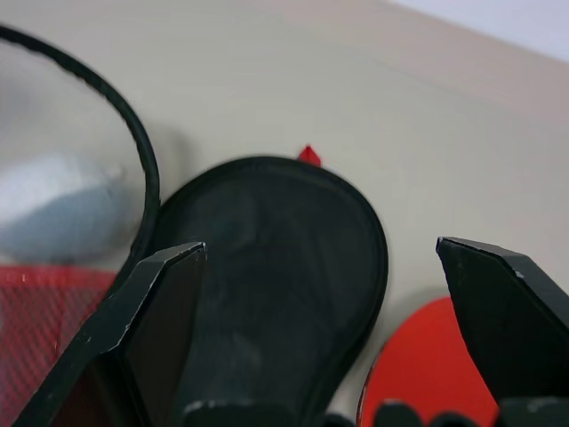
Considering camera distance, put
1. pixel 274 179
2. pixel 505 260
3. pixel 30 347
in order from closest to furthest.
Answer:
1. pixel 505 260
2. pixel 30 347
3. pixel 274 179

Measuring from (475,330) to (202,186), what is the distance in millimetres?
251

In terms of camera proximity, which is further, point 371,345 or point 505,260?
point 371,345

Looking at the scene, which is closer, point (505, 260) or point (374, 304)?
point (505, 260)

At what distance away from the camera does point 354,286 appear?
266mm

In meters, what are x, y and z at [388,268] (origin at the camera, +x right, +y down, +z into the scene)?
(0.087, 0.044, 0.281)

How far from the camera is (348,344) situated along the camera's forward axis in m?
0.25

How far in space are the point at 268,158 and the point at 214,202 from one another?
68 millimetres

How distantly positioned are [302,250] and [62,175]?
17.8cm

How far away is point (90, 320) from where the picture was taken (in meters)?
0.06

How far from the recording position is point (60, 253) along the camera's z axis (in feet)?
0.76

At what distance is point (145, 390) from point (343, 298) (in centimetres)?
21.2

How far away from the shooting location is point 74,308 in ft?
0.72

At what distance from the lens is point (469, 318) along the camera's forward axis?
3.36 inches

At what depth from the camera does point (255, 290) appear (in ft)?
0.84

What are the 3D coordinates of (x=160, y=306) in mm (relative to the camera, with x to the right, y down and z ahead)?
(-23, 18, 69)

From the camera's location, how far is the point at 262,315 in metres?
0.25

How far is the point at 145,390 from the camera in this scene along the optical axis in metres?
0.06

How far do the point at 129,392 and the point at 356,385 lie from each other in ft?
0.68

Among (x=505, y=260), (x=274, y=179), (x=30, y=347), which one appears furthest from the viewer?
(x=274, y=179)

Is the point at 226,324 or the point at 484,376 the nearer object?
the point at 484,376

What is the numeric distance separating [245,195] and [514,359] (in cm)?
24.8

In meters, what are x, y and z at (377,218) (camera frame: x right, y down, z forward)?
(0.084, 0.005, 0.304)
